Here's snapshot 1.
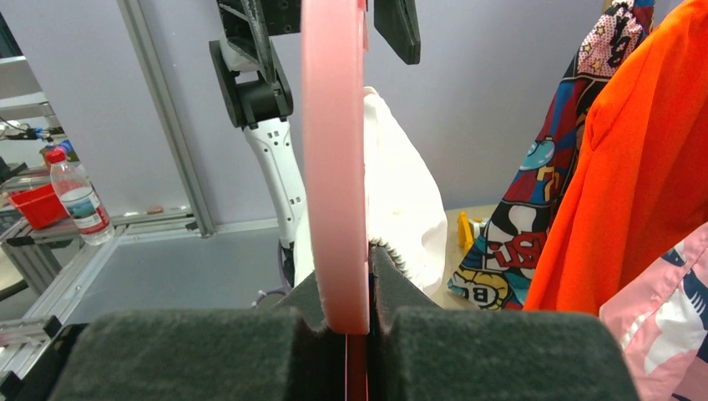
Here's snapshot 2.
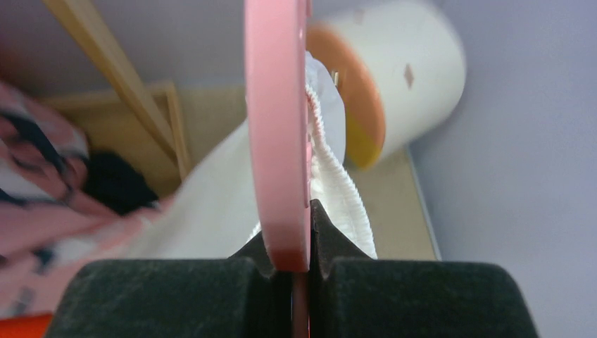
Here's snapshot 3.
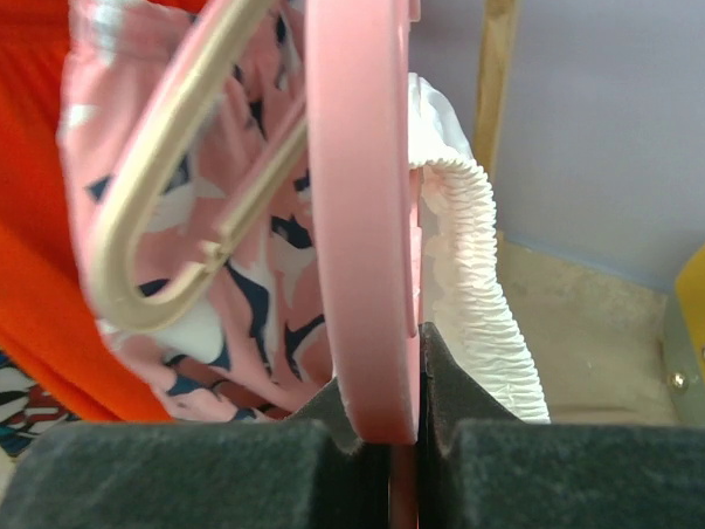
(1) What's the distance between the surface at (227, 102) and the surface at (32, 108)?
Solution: 5.0 in
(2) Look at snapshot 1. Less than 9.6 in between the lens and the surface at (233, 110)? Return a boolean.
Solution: False
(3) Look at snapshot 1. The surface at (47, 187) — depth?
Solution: 40.8 in
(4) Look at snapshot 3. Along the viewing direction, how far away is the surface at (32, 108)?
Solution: 13.6 in
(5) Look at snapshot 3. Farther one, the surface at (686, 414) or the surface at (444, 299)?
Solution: The surface at (686, 414)
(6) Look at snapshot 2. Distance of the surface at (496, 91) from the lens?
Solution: 18.0 in
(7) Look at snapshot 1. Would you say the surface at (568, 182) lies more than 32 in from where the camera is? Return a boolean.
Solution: False
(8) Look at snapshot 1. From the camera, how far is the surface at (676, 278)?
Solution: 10.9 in
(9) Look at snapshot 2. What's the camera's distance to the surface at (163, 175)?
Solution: 21.7 in
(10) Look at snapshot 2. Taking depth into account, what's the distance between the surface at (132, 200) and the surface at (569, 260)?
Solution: 23.6 in
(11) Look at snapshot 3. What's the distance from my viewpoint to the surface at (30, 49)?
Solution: 13.6 in
